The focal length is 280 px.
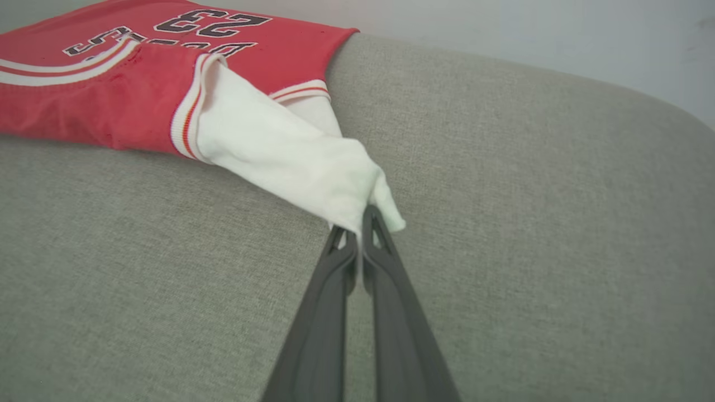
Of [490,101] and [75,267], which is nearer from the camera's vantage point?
[75,267]

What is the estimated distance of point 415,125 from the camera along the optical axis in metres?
0.197

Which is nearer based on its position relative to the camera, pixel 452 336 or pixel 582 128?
pixel 452 336

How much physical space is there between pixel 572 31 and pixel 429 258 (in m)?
0.411

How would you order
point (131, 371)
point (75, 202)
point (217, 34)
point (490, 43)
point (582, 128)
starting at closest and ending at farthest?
1. point (131, 371)
2. point (75, 202)
3. point (582, 128)
4. point (217, 34)
5. point (490, 43)

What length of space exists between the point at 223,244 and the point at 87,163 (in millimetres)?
115

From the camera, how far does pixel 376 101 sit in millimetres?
209

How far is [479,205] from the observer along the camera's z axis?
0.546ft

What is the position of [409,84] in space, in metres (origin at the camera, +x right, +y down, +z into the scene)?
(0.044, -0.094, 0.223)

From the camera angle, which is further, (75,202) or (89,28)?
(89,28)

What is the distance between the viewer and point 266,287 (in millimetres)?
137

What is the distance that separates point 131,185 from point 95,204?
2.2 cm

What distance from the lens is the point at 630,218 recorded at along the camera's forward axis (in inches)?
6.71

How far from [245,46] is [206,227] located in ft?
0.566

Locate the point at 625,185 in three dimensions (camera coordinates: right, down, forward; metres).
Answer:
(0.190, -0.009, 0.184)

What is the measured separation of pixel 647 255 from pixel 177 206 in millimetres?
285

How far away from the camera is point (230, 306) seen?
0.435 feet

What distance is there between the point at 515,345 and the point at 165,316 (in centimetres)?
17.2

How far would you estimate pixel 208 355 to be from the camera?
0.123 m

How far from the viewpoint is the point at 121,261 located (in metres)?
0.140

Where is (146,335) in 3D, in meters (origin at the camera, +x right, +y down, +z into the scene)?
(-0.100, 0.066, 0.125)

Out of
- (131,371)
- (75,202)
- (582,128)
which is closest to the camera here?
(131,371)

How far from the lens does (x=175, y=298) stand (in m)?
0.133
